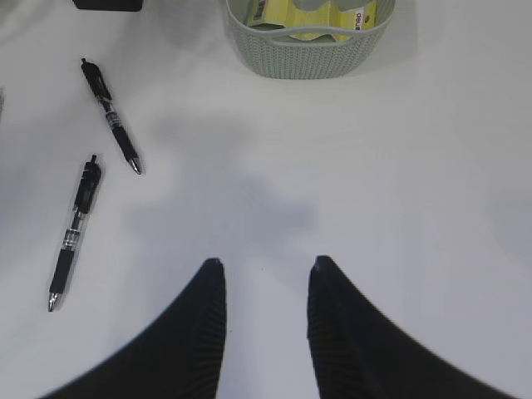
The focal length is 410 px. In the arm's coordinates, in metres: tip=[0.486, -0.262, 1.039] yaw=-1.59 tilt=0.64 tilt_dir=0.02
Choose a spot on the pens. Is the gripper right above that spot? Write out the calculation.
Pens: pixel (74, 233)
Where the gripper would land: (267, 270)
Error right in the image: about -0.177 m
Error up in the image: about 0.036 m
Image right, in the arm's axes = (cos(yaw), sin(yaw)) = (cos(-1.59), sin(-1.59)) = (-0.019, -1.000)
Image up, in the arm's axes = (-sin(yaw), cos(yaw)) = (1.000, -0.019)
Move = error right * image right + error up * image up = -0.177 * (-0.019, -1.000) + 0.036 * (1.000, -0.019) = (0.039, 0.176) m
Target = tip + move = (0.486, -0.262) + (0.039, 0.176) = (0.525, -0.086) m
Length of the move = sqrt(0.039^2 + 0.176^2) = 0.180 m
Lined up (within 0.02 m)? 0.180 >= 0.02, so no
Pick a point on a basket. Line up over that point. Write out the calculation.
Basket: pixel (307, 49)
Where the gripper would land: (267, 270)
Error right in the image: about 0.038 m
Error up in the image: about 0.191 m
Image right, in the arm's axes = (cos(yaw), sin(yaw)) = (cos(-1.59), sin(-1.59)) = (-0.019, -1.000)
Image up, in the arm's axes = (-sin(yaw), cos(yaw)) = (1.000, -0.019)
Move = error right * image right + error up * image up = 0.038 * (-0.019, -1.000) + 0.191 * (1.000, -0.019) = (0.190, -0.042) m
Target = tip + move = (0.486, -0.262) + (0.190, -0.042) = (0.676, -0.304) m
Length of the move = sqrt(0.190^2 + (-0.042)^2) = 0.195 m
Lined up to begin with (within 0.02 m)? 0.195 >= 0.02, so no
